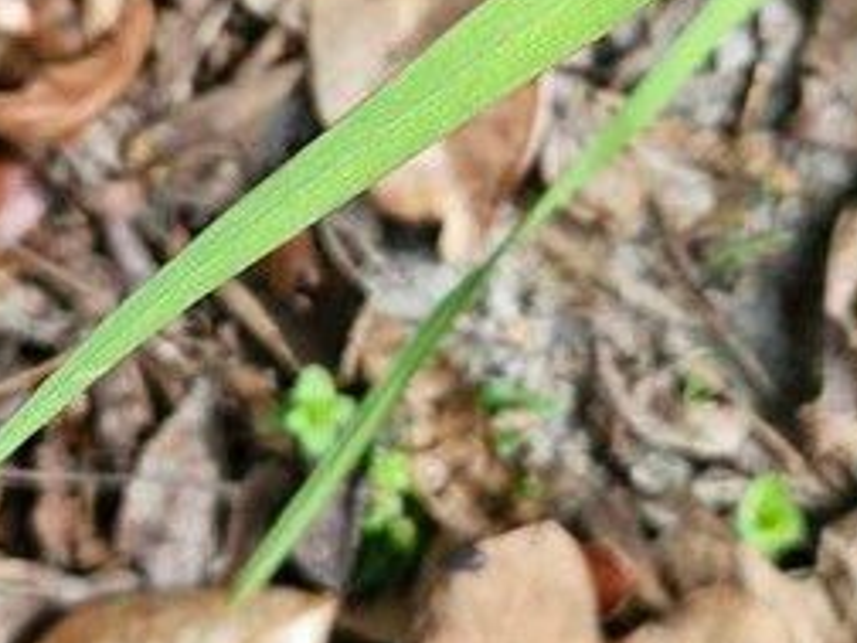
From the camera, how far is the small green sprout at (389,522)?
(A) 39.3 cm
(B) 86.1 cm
A
